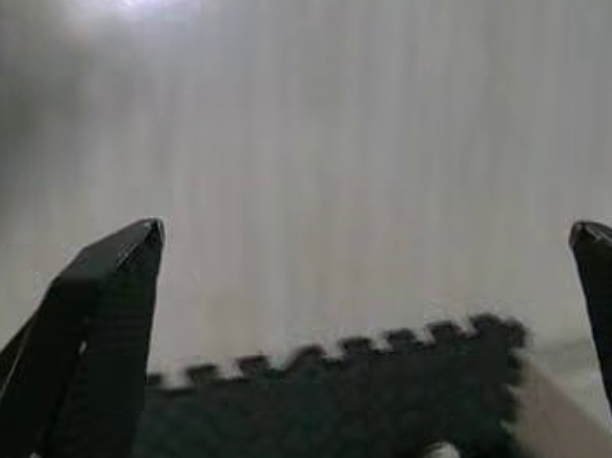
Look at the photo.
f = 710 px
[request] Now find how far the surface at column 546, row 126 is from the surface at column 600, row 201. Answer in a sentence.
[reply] It comes to 0.128 m.
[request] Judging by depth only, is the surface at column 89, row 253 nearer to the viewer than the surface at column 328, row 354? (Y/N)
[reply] Y
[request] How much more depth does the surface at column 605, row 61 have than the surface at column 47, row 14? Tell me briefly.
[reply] Just about 0.186 m.
